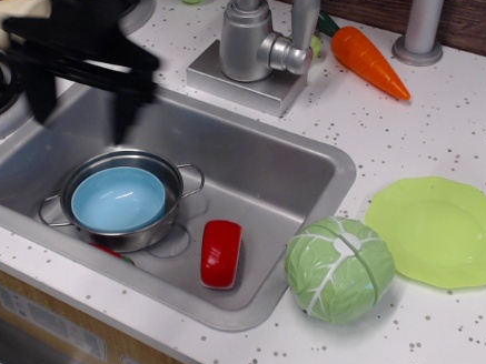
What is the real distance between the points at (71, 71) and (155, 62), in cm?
5.6
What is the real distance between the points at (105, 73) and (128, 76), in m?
0.018
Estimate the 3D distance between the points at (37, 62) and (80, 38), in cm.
4.2
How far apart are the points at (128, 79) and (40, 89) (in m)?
0.062
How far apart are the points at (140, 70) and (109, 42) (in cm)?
2.5
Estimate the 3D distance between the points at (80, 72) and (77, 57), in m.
0.020
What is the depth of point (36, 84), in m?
0.424
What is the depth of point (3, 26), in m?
0.411
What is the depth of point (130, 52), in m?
0.410
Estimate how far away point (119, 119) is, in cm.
42.8
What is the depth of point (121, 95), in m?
0.414
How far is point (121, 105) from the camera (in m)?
0.419
